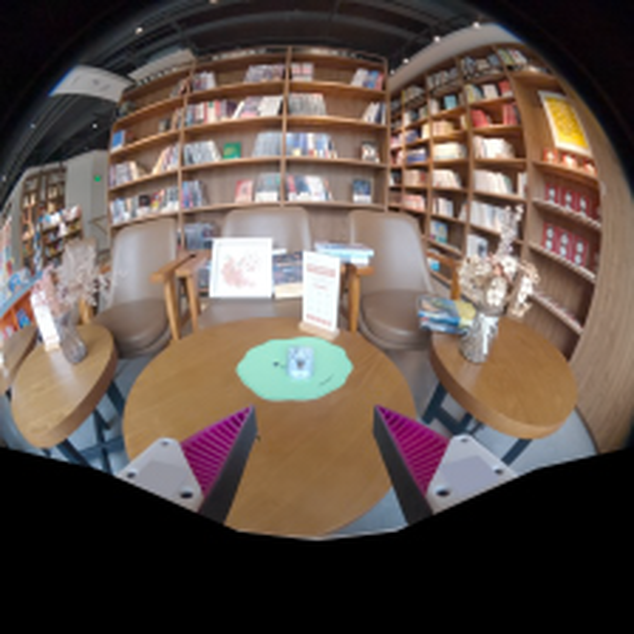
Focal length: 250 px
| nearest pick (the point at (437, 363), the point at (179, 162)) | The point at (437, 363). |
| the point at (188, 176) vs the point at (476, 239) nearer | The point at (188, 176). |
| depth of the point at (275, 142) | 1.62 m. |
